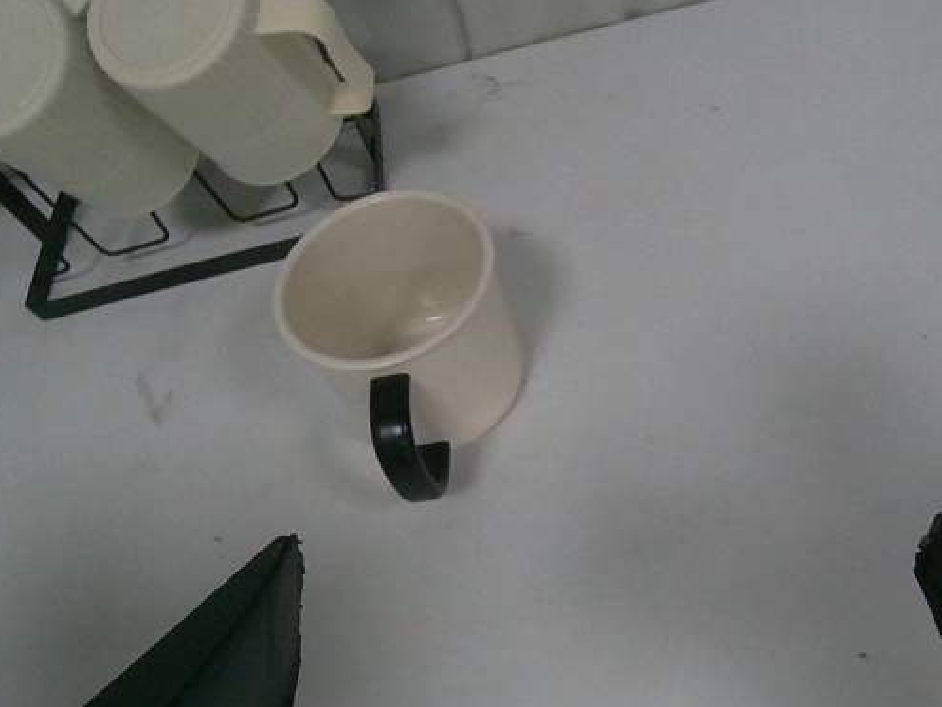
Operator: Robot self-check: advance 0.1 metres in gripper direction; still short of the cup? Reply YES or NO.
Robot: YES
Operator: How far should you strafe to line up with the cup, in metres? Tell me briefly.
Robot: From here, 0.068 metres to the left.
